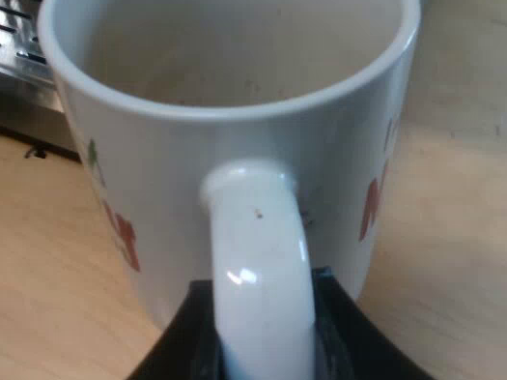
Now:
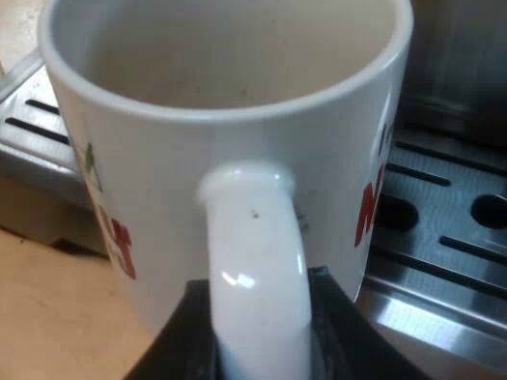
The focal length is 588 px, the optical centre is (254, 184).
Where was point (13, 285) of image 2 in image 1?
out of view
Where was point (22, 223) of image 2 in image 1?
out of view
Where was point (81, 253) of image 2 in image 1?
out of view
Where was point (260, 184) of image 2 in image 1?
moved
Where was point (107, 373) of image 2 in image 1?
[8, 218]
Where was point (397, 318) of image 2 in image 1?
hidden
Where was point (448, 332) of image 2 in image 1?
hidden
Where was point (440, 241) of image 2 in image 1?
hidden
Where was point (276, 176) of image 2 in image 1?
moved
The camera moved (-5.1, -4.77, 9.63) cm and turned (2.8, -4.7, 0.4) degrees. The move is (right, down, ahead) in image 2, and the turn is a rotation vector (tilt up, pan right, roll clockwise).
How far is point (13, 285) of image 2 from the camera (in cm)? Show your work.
Match in image 1: out of view, so can't triangulate
Depth by eye ≈ 31.0 cm
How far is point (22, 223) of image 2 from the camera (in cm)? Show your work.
Match in image 1: out of view, so can't triangulate
Depth by eye ≈ 30.7 cm
